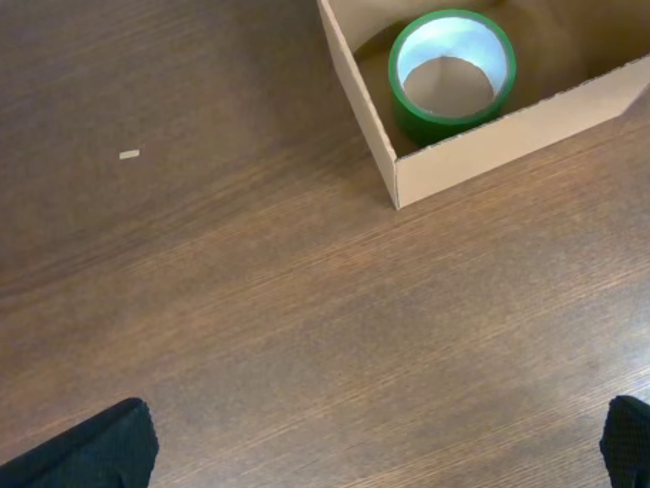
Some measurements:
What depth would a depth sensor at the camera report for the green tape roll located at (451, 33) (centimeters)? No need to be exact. Its depth is about 35 centimetres.
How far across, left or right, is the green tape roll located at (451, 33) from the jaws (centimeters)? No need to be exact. About 5 centimetres to the right, I think.
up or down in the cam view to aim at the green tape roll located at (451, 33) Move the hand up.
